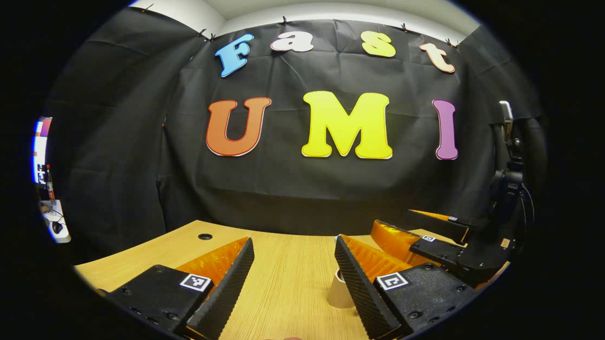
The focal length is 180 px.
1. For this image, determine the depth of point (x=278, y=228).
Point (x=278, y=228) sits about 581 millimeters away.
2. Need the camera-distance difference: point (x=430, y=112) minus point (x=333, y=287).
Just about 323 millimeters.
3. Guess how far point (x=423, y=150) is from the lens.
Estimated at 548 millimeters.
